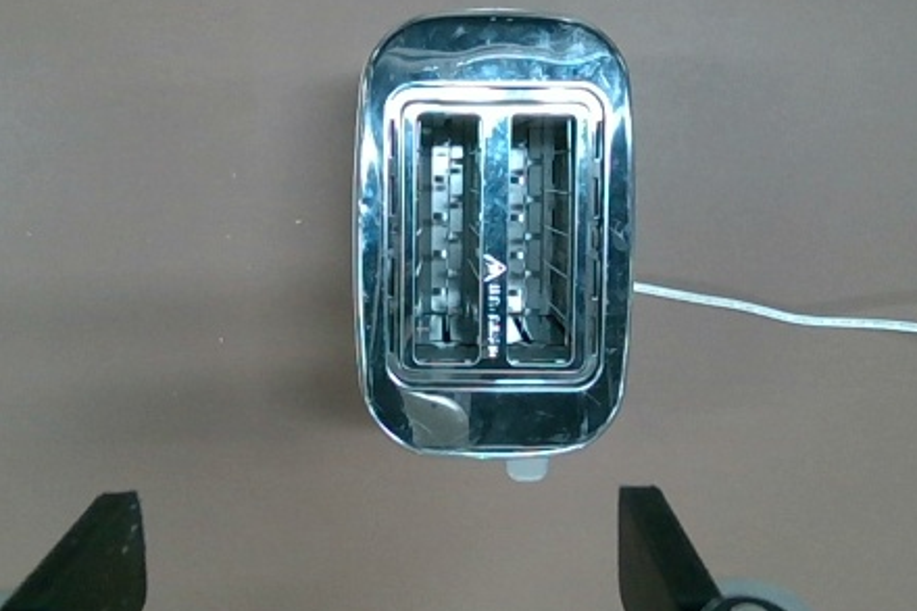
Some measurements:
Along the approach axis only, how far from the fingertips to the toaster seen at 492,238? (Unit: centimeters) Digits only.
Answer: 28.4
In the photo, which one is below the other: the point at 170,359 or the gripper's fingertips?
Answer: the gripper's fingertips
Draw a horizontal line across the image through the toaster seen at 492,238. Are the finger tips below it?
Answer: yes
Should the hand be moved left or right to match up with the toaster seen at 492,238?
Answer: right
